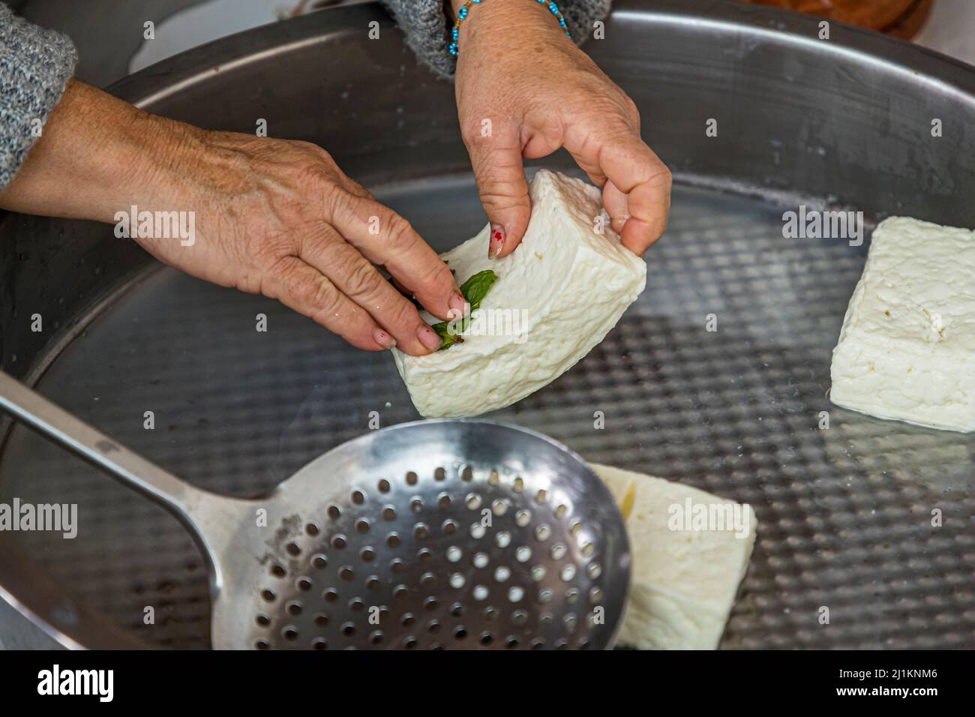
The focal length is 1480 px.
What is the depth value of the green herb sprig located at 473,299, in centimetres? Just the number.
74.0
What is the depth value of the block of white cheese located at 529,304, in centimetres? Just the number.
72.3
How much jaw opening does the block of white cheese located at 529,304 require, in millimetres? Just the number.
82
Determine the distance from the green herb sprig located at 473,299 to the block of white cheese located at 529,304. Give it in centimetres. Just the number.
3.3
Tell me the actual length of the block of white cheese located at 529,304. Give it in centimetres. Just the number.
13.2
